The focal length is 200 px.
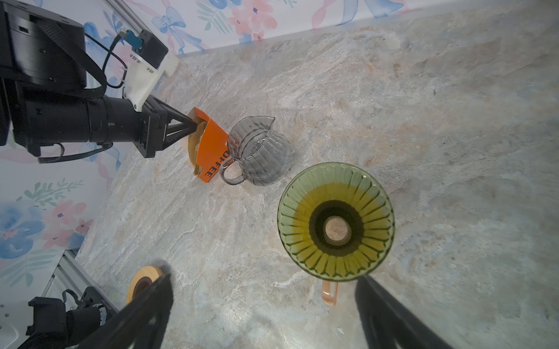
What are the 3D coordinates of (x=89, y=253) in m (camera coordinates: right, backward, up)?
(-0.506, -0.564, -0.213)

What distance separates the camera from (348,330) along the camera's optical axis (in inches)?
10.34

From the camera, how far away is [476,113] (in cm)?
28.2

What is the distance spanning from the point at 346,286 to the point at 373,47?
0.415 m

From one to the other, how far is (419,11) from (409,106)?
0.208 metres

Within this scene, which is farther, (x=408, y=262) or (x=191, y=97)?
(x=191, y=97)

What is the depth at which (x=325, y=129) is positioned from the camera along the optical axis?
14.78 inches

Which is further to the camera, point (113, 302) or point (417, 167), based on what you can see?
point (113, 302)

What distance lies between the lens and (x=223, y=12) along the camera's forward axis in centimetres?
54.6

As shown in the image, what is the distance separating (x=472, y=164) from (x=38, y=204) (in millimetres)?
973

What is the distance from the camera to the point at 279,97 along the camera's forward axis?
453 mm

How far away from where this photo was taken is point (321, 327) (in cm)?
27.7

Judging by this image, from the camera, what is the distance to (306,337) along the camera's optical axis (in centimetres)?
28.0

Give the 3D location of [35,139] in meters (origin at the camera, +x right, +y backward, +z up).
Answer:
(-0.246, -0.209, 0.036)

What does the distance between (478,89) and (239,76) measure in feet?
1.578

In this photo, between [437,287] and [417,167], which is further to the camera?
[417,167]

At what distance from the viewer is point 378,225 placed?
0.171m
